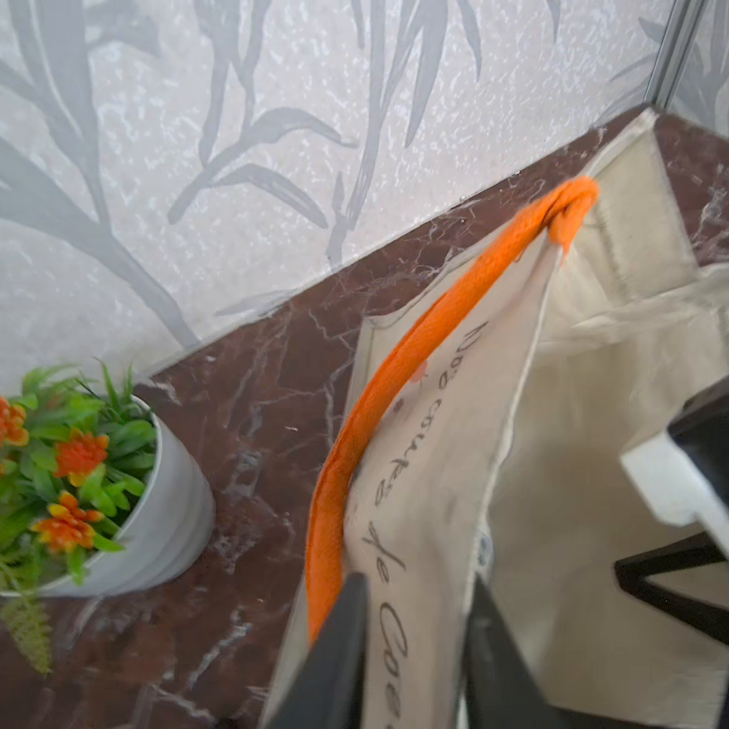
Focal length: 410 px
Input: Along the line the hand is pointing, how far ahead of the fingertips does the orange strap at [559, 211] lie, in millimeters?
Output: That'd be 83 mm.
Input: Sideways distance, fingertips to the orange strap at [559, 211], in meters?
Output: Probably 0.050 m right.
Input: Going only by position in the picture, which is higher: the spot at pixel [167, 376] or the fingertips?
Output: In the picture, the spot at pixel [167, 376] appears higher than the fingertips.
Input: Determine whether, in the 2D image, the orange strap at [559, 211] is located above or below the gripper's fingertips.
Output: The orange strap at [559, 211] appears above the gripper's fingertips in the 2D image.
